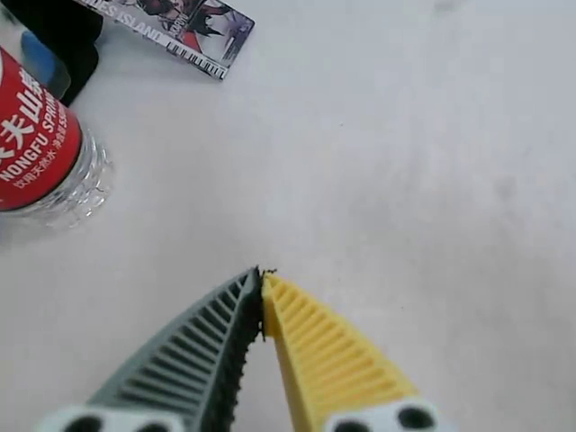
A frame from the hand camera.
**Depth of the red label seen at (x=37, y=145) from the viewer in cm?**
~22.1 centimetres

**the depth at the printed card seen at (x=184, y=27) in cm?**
~30.0 centimetres

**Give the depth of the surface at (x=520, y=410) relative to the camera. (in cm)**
~17.0 centimetres

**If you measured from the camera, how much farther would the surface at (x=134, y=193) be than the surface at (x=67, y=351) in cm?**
~3.5 centimetres

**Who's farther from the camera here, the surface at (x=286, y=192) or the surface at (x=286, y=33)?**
the surface at (x=286, y=33)

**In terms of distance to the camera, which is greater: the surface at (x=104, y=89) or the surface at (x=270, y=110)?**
the surface at (x=104, y=89)

